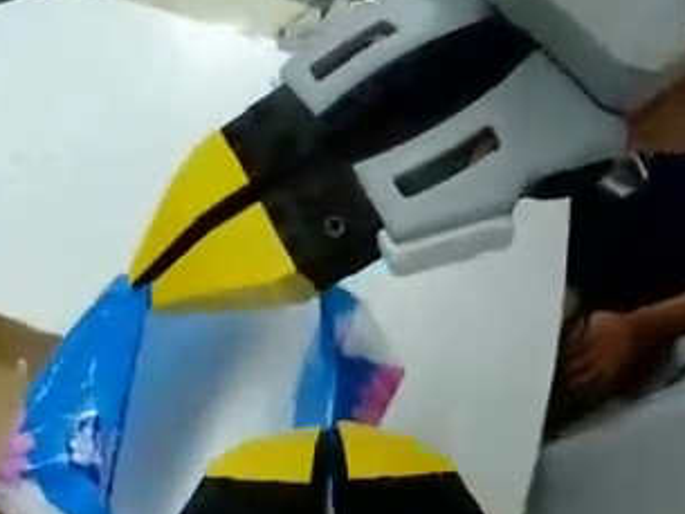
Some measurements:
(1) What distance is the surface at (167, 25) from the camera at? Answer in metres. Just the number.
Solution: 0.753
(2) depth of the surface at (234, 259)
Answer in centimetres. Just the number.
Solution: 11.0
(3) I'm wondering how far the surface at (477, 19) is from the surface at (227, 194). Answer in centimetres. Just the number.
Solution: 8.0
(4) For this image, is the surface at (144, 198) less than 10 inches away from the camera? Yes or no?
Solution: No
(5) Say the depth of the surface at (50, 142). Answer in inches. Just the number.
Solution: 18.2
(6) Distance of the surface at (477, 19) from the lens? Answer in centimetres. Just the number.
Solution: 11.1
